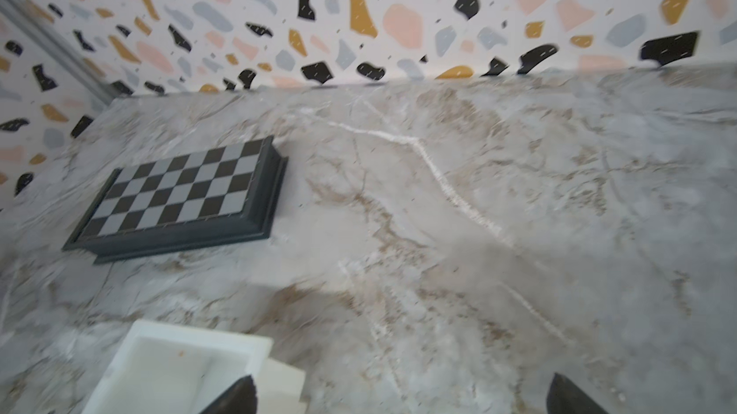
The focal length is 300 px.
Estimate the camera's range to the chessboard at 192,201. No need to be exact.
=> About 35 centimeters
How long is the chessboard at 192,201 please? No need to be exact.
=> About 25 centimeters
